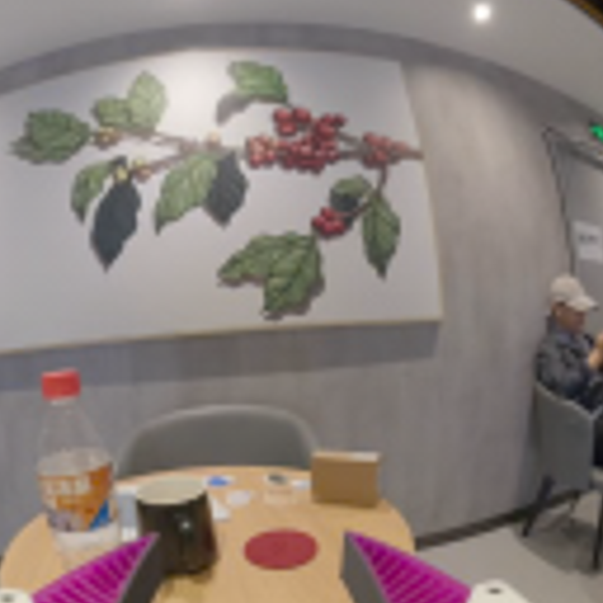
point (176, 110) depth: 4.9 feet
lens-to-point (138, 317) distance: 4.7 feet
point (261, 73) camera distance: 5.2 feet
